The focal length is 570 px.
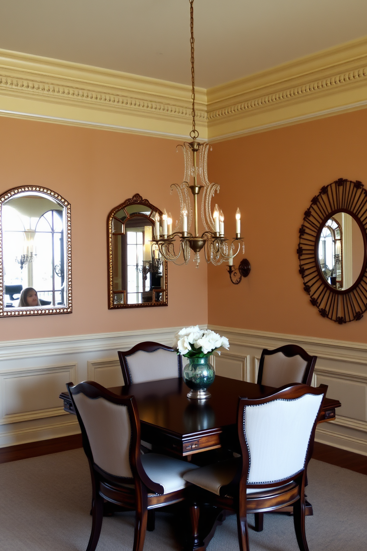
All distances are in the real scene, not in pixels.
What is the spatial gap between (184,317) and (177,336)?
8.00 feet

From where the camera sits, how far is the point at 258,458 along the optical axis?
100 inches

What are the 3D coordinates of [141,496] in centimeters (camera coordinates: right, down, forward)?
(-19, 101, 258)

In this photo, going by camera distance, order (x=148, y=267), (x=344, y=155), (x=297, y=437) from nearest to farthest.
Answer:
(x=297, y=437)
(x=344, y=155)
(x=148, y=267)

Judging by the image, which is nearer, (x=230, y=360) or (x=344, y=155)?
(x=344, y=155)

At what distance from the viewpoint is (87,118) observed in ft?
16.3

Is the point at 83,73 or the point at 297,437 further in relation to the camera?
the point at 83,73

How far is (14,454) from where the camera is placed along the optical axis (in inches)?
173

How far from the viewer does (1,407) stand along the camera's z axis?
4.57 meters

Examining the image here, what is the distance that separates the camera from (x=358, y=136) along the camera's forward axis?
14.4 ft

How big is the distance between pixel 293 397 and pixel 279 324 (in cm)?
252

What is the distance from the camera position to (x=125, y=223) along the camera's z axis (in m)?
5.20

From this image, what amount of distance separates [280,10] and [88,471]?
3.39 meters

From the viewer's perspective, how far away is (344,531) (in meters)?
3.10

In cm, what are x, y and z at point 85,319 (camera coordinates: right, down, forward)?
(-86, 39, 499)

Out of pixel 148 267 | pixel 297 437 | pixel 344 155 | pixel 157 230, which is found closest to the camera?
pixel 297 437

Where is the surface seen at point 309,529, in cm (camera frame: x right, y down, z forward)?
(70, 141, 313)

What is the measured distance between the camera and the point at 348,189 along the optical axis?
4.43 m

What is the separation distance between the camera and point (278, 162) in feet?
16.6

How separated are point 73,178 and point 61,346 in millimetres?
1455

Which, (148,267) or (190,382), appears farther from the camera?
(148,267)

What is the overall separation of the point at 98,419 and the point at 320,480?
6.26 feet

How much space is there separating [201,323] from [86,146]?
209 cm
